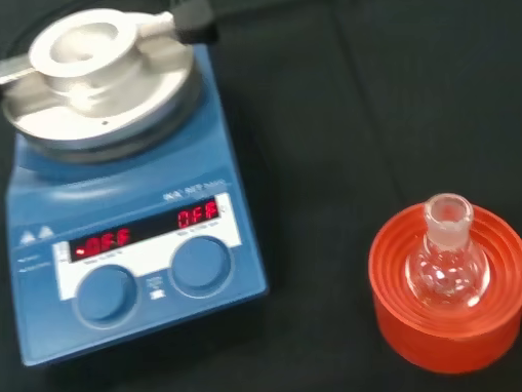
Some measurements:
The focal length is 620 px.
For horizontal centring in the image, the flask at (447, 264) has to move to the left.
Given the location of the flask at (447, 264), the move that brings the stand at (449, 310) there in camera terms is 0 cm left, 3 cm up and 1 cm back.
